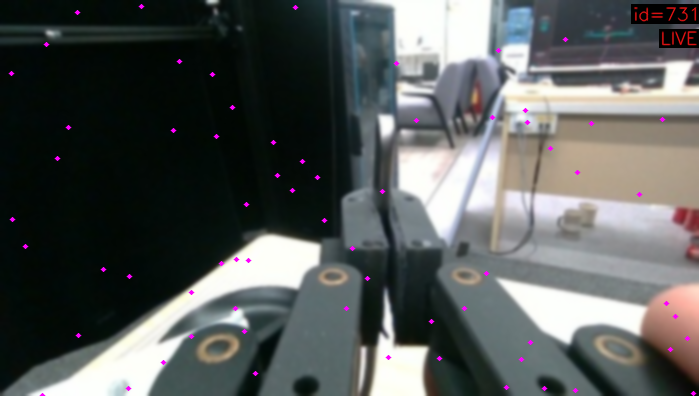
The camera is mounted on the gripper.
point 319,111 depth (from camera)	1.4 meters
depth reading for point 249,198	1.6 meters
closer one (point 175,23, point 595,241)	Point 175,23
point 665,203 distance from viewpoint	1.4 meters
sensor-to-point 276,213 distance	1.7 meters
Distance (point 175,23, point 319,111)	0.6 meters
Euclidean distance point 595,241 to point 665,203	0.4 meters
